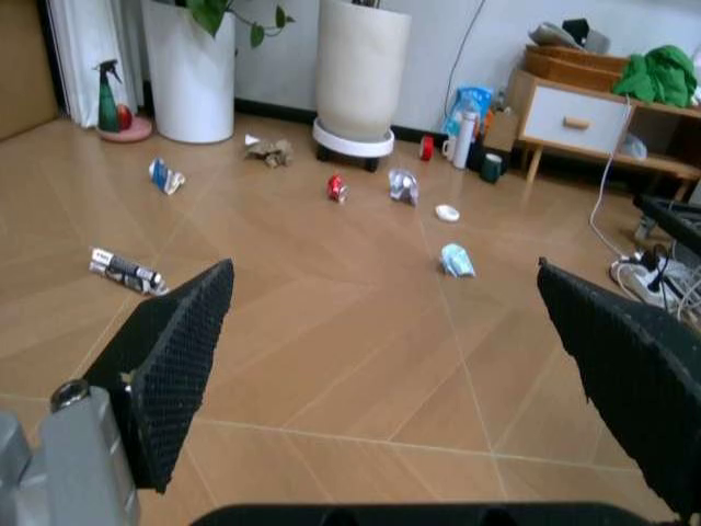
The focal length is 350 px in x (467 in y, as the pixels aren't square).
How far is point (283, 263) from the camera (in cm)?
101.2
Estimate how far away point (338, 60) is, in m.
1.44
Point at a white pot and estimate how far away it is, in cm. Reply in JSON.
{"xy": [191, 65], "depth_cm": 143.6}
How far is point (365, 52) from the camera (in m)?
1.40
